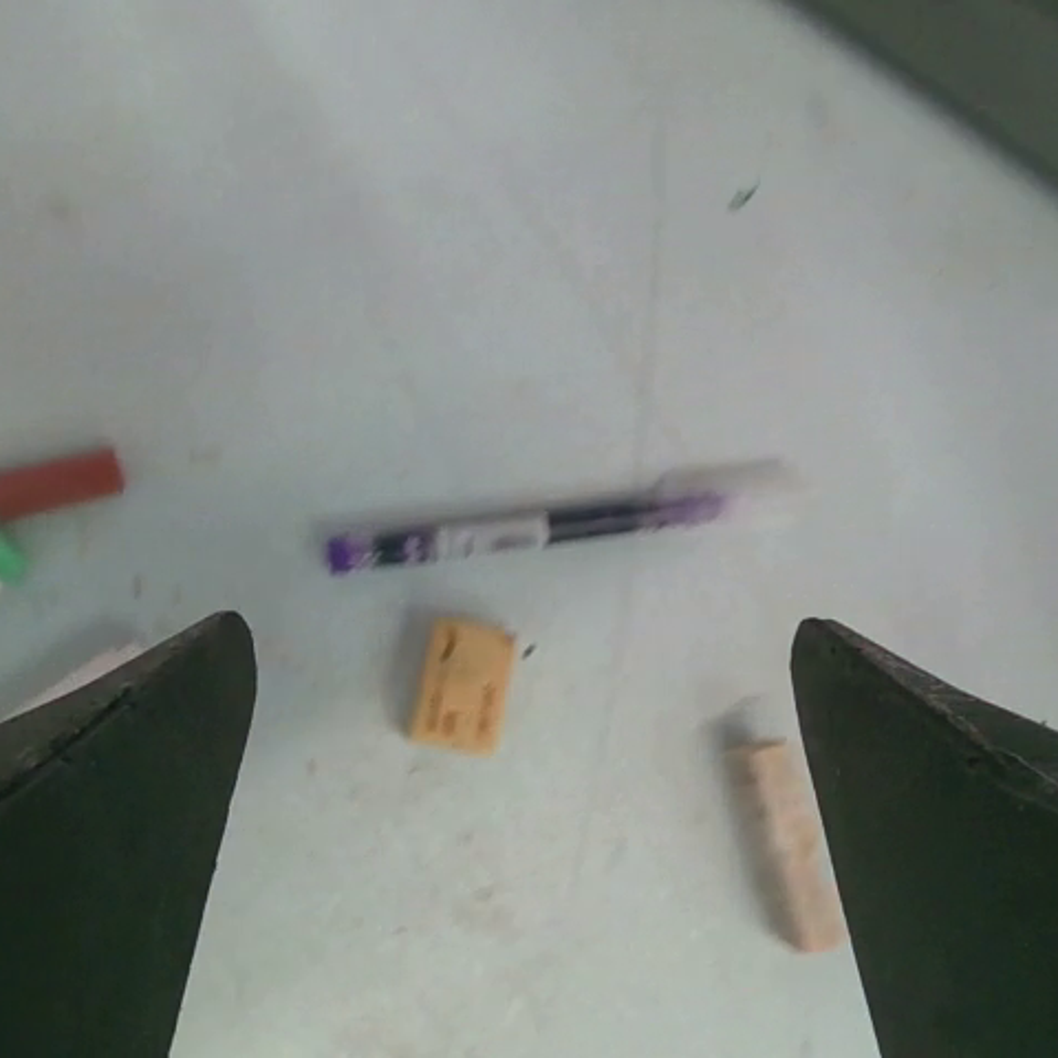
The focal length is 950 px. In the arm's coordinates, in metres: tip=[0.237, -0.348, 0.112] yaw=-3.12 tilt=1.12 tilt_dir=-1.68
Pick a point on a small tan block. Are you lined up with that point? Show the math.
Small tan block: at (472, 649)
Going straight down, the gripper lands at: (425, 682)
Gap right in the image ≈ 0.012 m
Gap up in the image ≈ 0.009 m
Image right, in the arm's axes = (cos(yaw), sin(yaw)) = (cos(-3.12), sin(-3.12)) = (-1.000, -0.022)
Image up, in the arm's axes = (-sin(yaw), cos(yaw)) = (0.022, -1.000)
Move = gap right × image right + gap up × image up = 0.012 × (-1.000, -0.022) + 0.009 × (0.022, -1.000) = (-0.012, -0.009) m
Target = tip + move = (0.237, -0.348) + (-0.012, -0.009) = (0.225, -0.357) m
Length of the move = √((-0.012)² + (-0.009)²) = 0.015 m
Lined up (within 0.02 m)? 0.015 < 0.02, so yes
